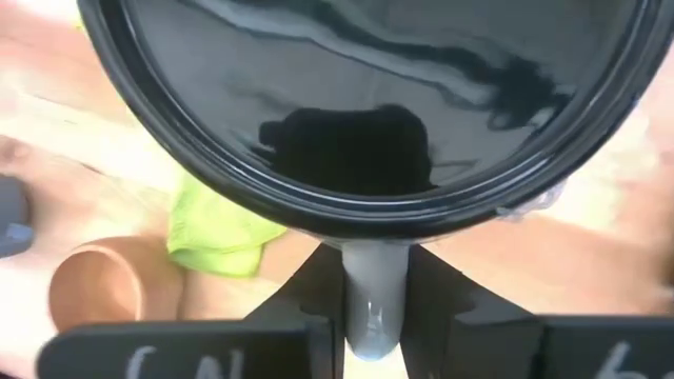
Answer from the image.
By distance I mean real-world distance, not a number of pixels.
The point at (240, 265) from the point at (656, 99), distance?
40.5 cm
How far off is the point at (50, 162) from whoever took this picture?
34.2 cm
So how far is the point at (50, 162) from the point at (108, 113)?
8.0 cm
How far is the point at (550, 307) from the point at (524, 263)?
4.7 cm
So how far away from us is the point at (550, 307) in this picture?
31.2 cm
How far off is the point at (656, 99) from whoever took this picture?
29.9 cm
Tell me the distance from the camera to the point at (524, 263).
31.3 cm
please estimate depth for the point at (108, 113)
33.7 cm
